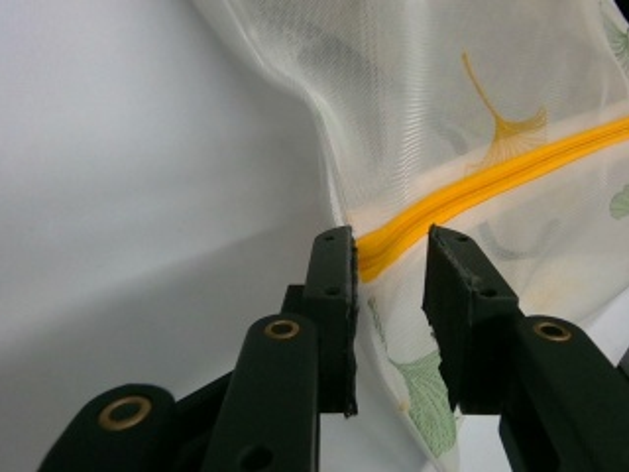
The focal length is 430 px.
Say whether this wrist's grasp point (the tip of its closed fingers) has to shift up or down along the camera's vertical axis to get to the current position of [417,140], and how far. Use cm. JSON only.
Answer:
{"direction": "up", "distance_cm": 4.7}

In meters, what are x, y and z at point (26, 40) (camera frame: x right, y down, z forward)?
(-0.099, -0.067, 0.156)

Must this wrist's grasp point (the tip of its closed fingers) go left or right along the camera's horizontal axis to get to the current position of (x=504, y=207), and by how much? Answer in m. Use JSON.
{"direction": "right", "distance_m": 0.067}

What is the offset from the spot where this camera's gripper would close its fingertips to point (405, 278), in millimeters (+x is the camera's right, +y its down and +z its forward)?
(14, 8, 43)

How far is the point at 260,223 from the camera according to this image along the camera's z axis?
16.2 centimetres

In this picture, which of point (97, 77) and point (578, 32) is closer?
point (97, 77)

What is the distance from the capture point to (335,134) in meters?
0.161

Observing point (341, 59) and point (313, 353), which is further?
point (341, 59)

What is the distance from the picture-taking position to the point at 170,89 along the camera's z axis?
17.0 centimetres

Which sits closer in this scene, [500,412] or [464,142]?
[500,412]

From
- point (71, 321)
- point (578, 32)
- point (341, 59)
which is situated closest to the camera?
point (71, 321)

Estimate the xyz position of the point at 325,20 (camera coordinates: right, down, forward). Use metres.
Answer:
(0.004, -0.084, 0.166)

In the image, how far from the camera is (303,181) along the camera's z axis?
0.177m

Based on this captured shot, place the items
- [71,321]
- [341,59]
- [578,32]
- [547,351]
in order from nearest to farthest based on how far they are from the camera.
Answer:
[547,351] < [71,321] < [341,59] < [578,32]

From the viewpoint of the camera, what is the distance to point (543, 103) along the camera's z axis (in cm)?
20.8

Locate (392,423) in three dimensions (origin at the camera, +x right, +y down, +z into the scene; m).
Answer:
(0.027, 0.065, 0.145)

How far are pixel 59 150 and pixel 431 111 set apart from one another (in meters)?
0.138

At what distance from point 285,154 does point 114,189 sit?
0.066 metres

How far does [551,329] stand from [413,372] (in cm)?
9.0

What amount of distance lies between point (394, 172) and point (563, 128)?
112mm

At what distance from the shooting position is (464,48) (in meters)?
0.193

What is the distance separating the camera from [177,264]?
144 millimetres

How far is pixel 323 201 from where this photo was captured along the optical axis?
0.582 ft

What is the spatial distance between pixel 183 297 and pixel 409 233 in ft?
0.271

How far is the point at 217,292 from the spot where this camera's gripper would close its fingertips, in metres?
0.063

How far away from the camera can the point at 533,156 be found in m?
0.200

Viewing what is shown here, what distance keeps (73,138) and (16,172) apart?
0.78 inches
